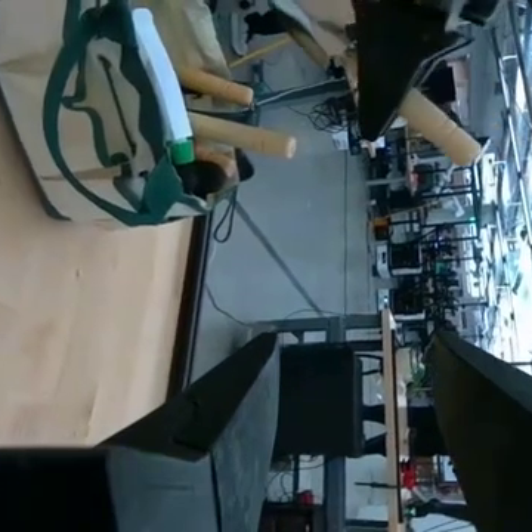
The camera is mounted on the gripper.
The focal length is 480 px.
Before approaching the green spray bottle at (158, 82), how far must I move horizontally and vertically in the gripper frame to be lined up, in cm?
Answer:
left 10.3 cm, then up 6.1 cm
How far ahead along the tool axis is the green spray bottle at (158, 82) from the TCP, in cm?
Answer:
22.5 cm
